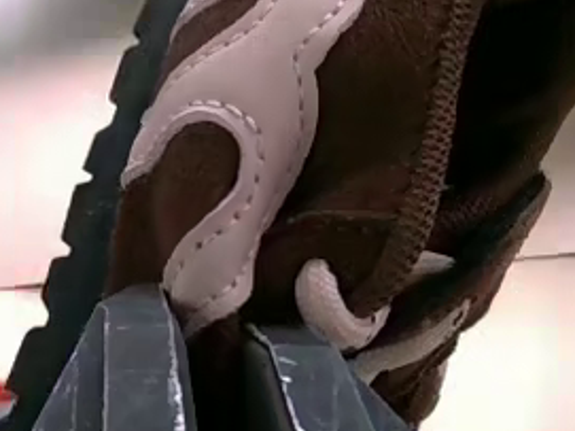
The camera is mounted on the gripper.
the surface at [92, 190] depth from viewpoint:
12.6cm
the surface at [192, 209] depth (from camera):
10.3cm
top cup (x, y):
No top cup in view
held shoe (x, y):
[363, 102]
